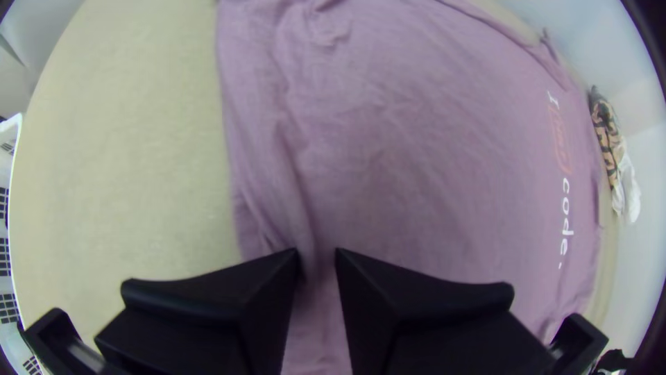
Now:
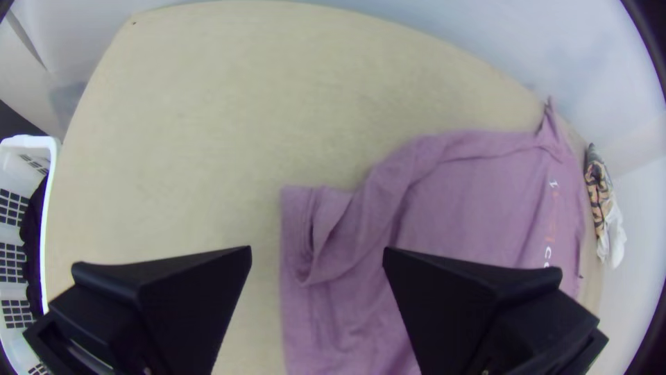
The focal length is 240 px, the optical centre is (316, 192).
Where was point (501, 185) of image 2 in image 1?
[494, 91]
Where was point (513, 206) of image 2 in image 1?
[514, 119]
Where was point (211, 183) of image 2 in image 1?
[124, 101]
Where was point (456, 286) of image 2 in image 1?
on the gripper
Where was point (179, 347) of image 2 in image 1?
on the gripper
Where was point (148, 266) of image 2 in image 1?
on the gripper
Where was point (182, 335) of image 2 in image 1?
on the gripper
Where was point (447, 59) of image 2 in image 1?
out of view
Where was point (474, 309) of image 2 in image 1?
on the gripper
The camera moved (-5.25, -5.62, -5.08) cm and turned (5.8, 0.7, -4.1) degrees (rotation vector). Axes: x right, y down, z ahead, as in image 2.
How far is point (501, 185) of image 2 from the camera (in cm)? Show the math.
In image 1: (494, 91)
Lens distortion: too large to triangulate
Estimated depth ~ 22.1 cm
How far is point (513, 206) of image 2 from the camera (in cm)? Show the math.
In image 1: (514, 119)
Lens distortion: too large to triangulate
Estimated depth ~ 21.8 cm
